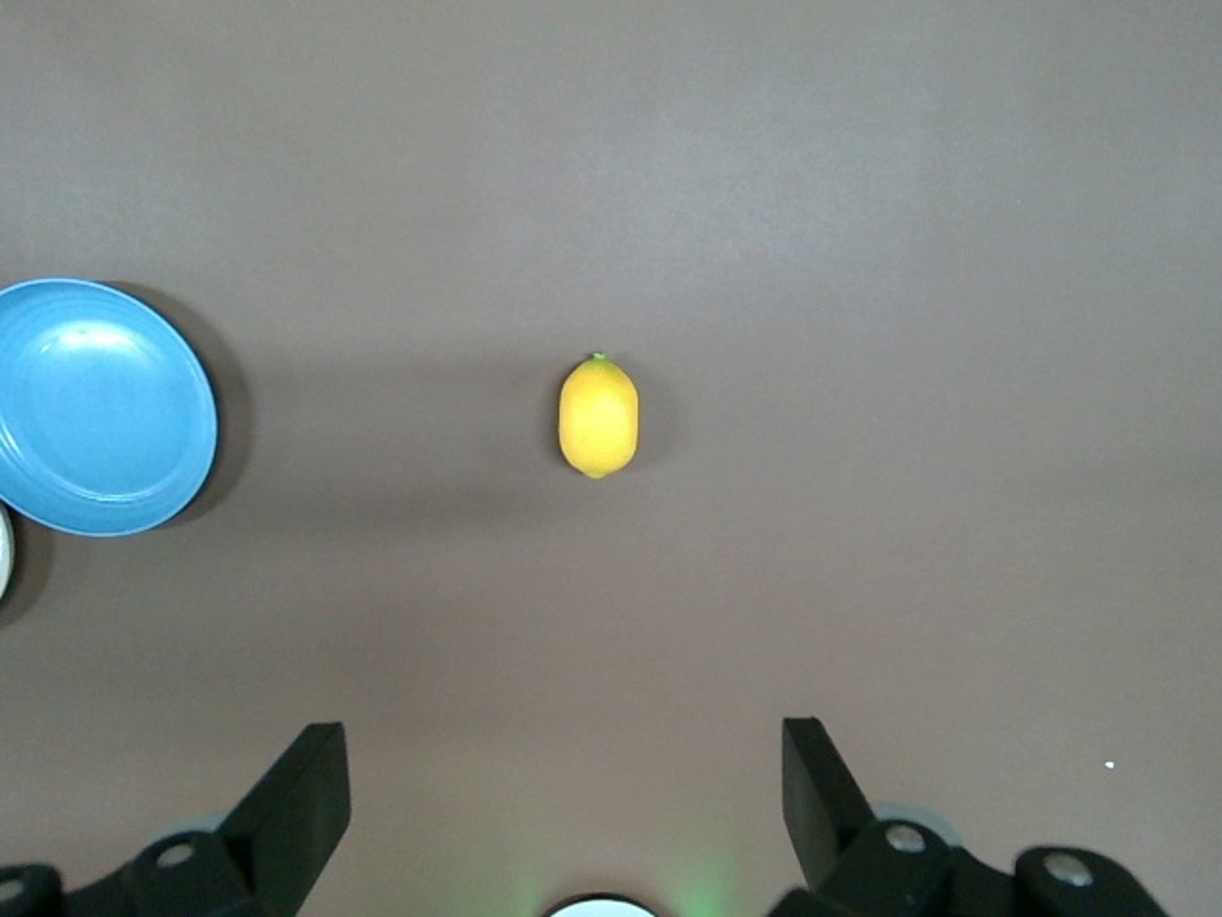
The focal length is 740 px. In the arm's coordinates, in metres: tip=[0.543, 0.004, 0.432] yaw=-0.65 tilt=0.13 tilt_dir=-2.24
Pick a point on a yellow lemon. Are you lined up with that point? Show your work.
Yellow lemon: pixel (600, 392)
Spot straight below the gripper: (595, 419)
Gap right in the picture: about 0.003 m
Gap up in the picture: about 0.019 m
Picture right, in the arm's axes = (cos(yaw), sin(yaw)) = (cos(-0.65), sin(-0.65)) = (0.796, -0.605)
Picture up, in the arm's axes = (-sin(yaw), cos(yaw)) = (0.605, 0.796)
Move = gap right * picture right + gap up * picture up = 0.003 * (0.796, -0.605) + 0.019 * (0.605, 0.796) = (0.014, 0.013) m
New position = tip + move = (0.543, 0.004) + (0.014, 0.013) = (0.557, 0.017) m
Distance to move = sqrt(0.014^2 + 0.013^2) = 0.019 m
Lined up (within 0.02 m)? 0.019 < 0.02, so yes
